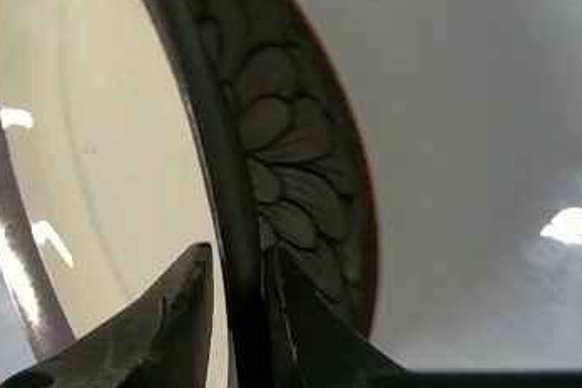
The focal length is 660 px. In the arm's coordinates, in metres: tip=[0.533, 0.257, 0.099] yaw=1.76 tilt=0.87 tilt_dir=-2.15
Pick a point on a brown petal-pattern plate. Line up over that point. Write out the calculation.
Brown petal-pattern plate: at (300, 156)
Going straight down, the gripper lands at: (394, 182)
Error right in the picture ≈ -0.023 m
Error up in the picture ≈ 0.008 m
Picture right, in the arm's axes = (cos(yaw), sin(yaw)) = (cos(1.76), sin(1.76)) = (-0.188, 0.982)
Picture up, in the arm's axes = (-sin(yaw), cos(yaw)) = (-0.982, -0.188)
Move = error right × picture right + error up × picture up = -0.023 × (-0.188, 0.982) + 0.008 × (-0.982, -0.188) = (-0.004, -0.024) m
New position = tip + move = (0.533, 0.257) + (-0.004, -0.024) = (0.529, 0.233) m
Length of the move = √((-0.004)² + (-0.024)²) = 0.024 m
Lined up to begin with (within 0.02 m)? 0.024 ≥ 0.02, so no
